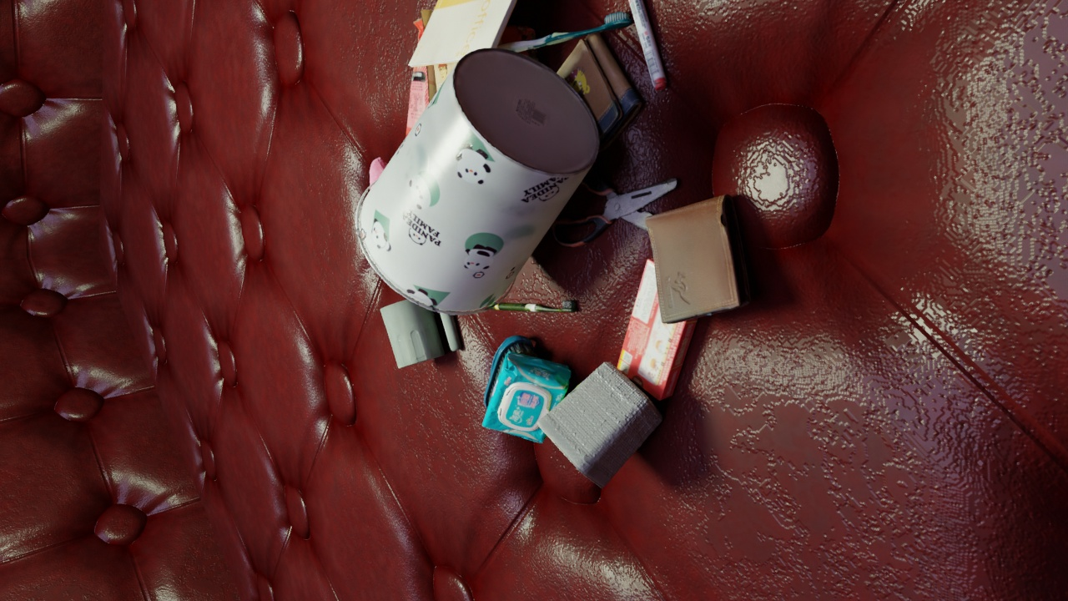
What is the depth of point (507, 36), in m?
0.972
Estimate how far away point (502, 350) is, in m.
1.079
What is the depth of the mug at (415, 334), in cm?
125.1
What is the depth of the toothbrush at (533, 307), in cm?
107.2
